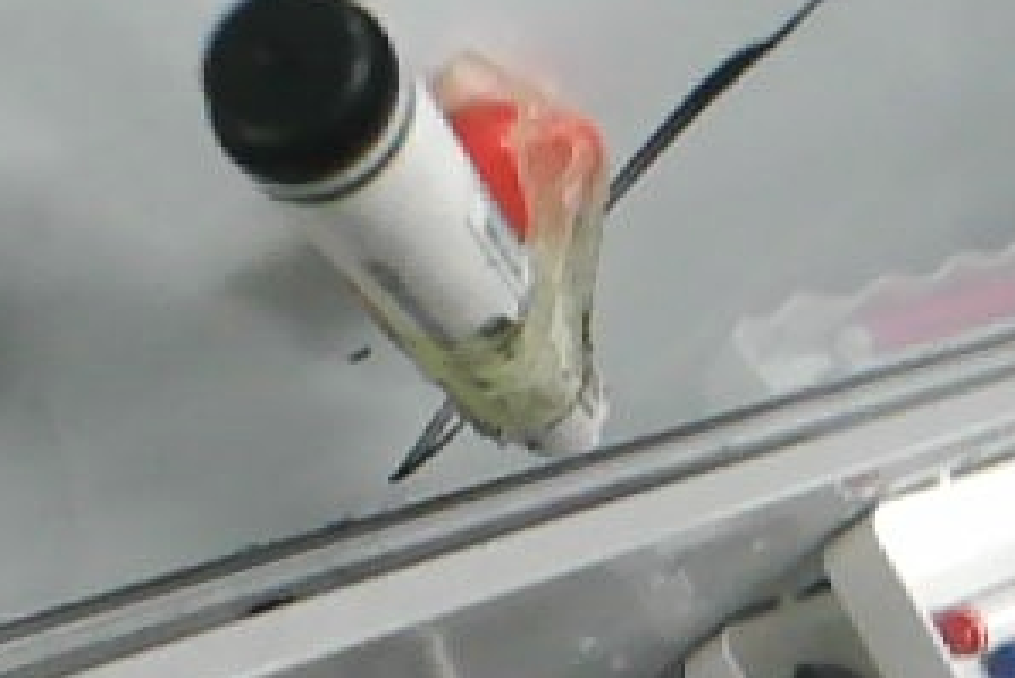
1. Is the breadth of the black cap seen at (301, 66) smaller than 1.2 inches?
Yes
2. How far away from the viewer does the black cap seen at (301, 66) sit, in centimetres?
12.1 centimetres
